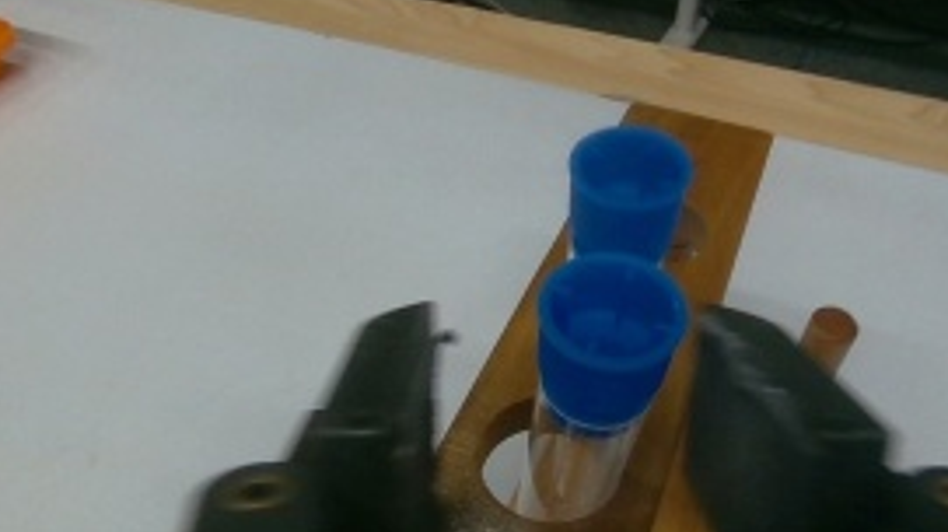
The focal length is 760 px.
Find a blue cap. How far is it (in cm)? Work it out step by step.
Position in the image: (610, 306)
Edges: (613, 257), (613, 425)
Apparent size = 425 - 257 = 168 px
True size: about 1.7 cm
Distance = focal length * true size / apparent size = 760 * 1.7 / 168 = 7.7 cm
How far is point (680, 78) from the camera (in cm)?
39.4
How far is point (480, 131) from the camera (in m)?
0.328
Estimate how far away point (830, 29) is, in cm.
167.0
